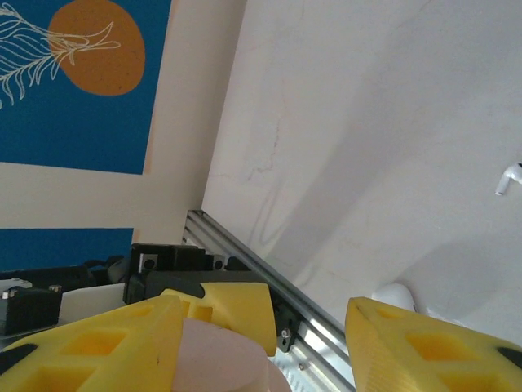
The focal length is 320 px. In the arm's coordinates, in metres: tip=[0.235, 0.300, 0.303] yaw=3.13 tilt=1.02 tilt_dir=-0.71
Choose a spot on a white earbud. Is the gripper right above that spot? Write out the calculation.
White earbud: pixel (514, 171)
Where the gripper would land: right of the picture
Offset right in the picture: about 0.001 m
Offset up in the picture: about 0.075 m
Picture right, in the arm's axes = (cos(yaw), sin(yaw)) = (cos(3.13), sin(3.13)) = (-1.000, 0.012)
Picture up, in the arm's axes = (-sin(yaw), cos(yaw)) = (-0.012, -1.000)
Move = offset right * picture right + offset up * picture up = 0.001 * (-1.000, 0.012) + 0.075 * (-0.012, -1.000) = (-0.002, -0.075) m
New position = tip + move = (0.235, 0.300) + (-0.002, -0.075) = (0.233, 0.225) m
Length of the move = sqrt((-0.002)^2 + (-0.075)^2) = 0.075 m
Lined up (within 0.02 m)? 0.075 >= 0.02, so no
